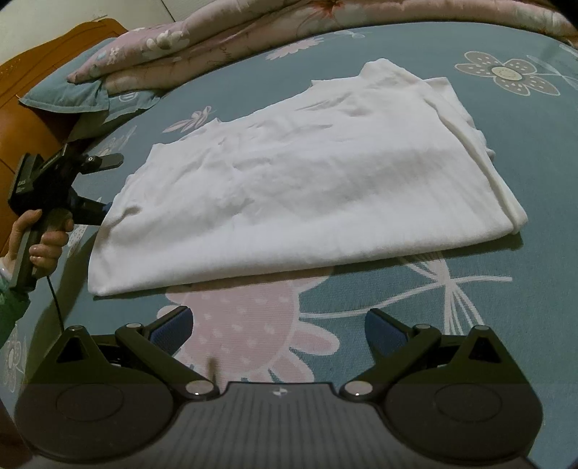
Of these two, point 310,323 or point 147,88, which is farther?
point 147,88

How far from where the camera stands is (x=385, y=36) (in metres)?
0.393

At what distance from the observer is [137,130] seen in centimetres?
57.2

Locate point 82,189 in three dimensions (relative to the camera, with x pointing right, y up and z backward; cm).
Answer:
(-49.3, 14.9, -52.3)

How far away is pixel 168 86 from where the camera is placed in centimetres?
68.7

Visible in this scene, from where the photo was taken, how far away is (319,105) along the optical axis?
25.6 cm

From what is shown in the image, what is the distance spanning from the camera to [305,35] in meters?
0.535

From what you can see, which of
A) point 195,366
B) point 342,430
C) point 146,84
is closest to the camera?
point 342,430

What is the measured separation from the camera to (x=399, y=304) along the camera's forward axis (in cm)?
14.6

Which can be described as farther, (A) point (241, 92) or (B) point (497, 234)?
(A) point (241, 92)

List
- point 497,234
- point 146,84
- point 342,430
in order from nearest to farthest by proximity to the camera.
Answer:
1. point 342,430
2. point 497,234
3. point 146,84

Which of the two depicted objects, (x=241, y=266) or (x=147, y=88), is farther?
(x=147, y=88)

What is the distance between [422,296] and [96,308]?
1.057ft

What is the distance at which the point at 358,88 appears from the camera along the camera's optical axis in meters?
0.245

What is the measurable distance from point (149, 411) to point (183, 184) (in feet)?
0.871

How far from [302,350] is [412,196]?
0.123 meters

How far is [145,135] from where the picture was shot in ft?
1.664

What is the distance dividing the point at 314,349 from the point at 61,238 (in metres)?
0.316

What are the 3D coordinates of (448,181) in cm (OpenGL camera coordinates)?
(11.6, 4.7, -15.5)

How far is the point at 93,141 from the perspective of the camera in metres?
0.801

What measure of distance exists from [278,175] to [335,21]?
60.1 centimetres

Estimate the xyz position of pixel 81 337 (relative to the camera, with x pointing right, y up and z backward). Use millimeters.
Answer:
(-63, -28, -65)

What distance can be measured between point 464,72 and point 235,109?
0.349 meters
